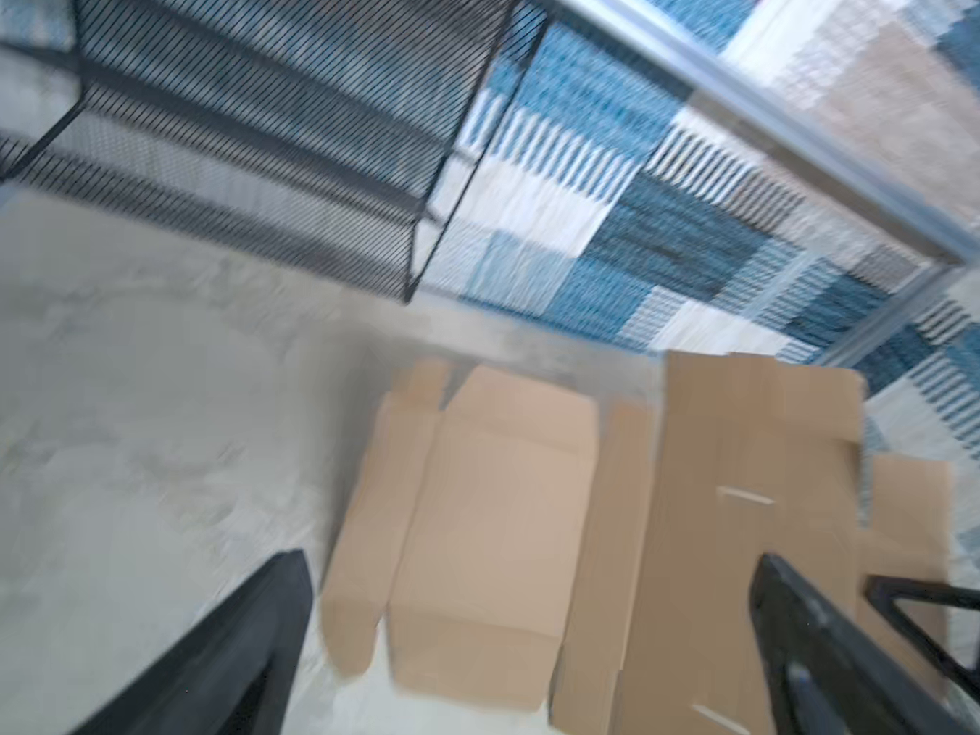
**Question:** Is the box @ (x=546, y=598) within a radius of 20 centimetres around the gripper fingertips?
Options: Yes | No
**Answer:** No

